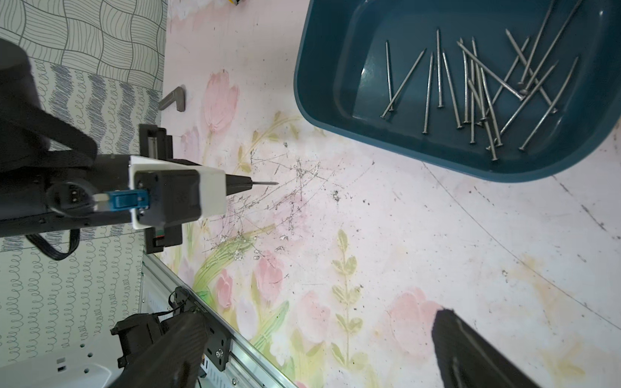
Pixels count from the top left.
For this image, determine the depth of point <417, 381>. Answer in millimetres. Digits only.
270
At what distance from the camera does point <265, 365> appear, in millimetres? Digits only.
416
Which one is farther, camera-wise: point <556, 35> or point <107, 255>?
point <107, 255>
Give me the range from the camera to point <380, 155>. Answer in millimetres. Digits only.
282
